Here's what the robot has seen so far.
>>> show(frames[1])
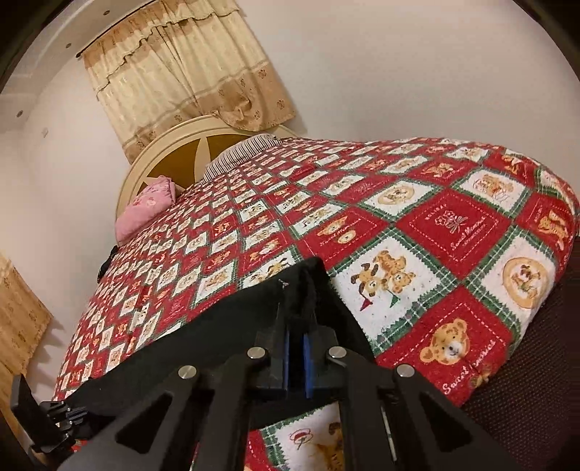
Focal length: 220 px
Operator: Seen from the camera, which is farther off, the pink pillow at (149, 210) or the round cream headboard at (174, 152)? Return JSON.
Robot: {"value": "round cream headboard"}
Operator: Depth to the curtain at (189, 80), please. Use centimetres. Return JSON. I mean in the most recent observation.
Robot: {"value_cm": 129}
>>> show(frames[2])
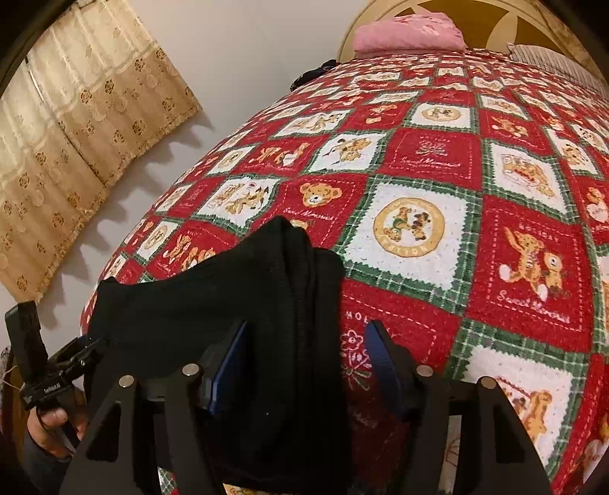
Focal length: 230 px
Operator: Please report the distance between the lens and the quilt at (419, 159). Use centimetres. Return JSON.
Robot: {"value_cm": 16}
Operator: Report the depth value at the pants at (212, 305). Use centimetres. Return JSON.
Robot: {"value_cm": 14}
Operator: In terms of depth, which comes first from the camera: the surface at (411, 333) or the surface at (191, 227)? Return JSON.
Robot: {"value": "surface at (411, 333)"}
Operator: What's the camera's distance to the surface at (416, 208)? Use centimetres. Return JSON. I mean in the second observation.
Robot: {"value_cm": 14}
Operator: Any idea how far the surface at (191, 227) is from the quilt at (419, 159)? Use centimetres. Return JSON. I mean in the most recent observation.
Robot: {"value_cm": 26}
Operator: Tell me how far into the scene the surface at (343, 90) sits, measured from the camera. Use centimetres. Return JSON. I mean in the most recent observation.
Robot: {"value_cm": 43}
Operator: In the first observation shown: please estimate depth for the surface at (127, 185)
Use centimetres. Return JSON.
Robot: {"value_cm": 149}
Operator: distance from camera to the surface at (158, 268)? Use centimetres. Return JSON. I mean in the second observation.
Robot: {"value_cm": 24}
